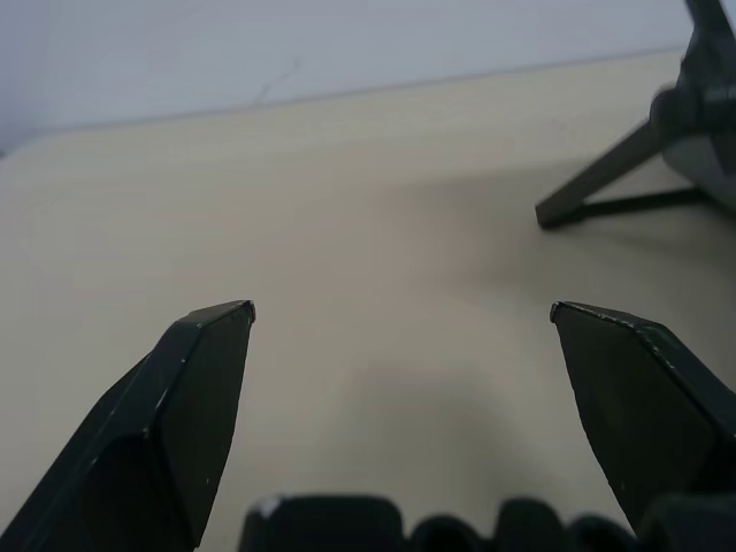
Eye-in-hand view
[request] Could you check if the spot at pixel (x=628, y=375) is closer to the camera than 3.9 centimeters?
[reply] no
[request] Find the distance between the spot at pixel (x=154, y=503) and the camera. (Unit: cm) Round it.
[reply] Its depth is about 6 centimeters.
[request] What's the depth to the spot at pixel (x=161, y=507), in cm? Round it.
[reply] Its depth is about 6 centimeters.
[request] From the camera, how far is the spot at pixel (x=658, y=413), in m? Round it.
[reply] Estimated at 0.07 meters.
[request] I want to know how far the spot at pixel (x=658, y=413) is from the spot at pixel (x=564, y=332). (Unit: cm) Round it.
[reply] Roughly 3 centimeters.
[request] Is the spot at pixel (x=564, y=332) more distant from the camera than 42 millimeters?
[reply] yes
